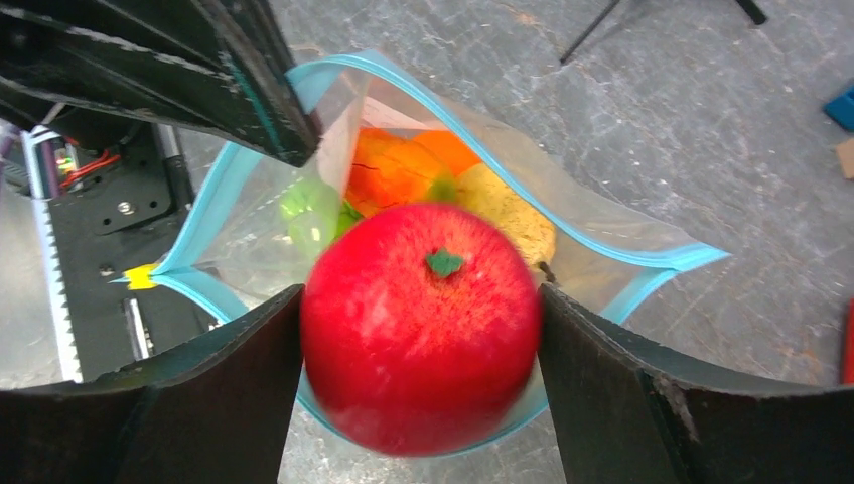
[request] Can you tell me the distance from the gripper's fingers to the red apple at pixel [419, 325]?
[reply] Close to 3.9 cm.
